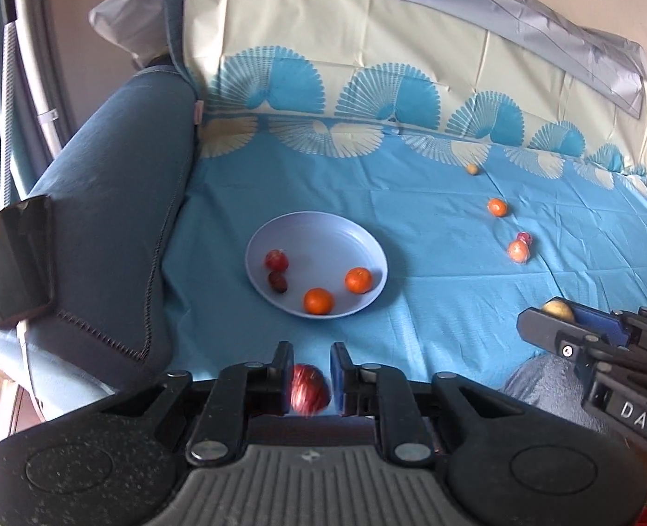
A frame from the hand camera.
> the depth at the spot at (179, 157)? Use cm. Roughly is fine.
56 cm
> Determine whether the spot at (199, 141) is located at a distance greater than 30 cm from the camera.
Yes
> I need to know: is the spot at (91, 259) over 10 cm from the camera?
Yes
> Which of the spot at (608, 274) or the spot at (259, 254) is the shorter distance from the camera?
The spot at (259, 254)
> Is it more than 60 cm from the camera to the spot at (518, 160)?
Yes
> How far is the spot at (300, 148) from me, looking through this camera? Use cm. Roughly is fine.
72 cm
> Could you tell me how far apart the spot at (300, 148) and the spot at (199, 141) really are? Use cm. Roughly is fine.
23 cm
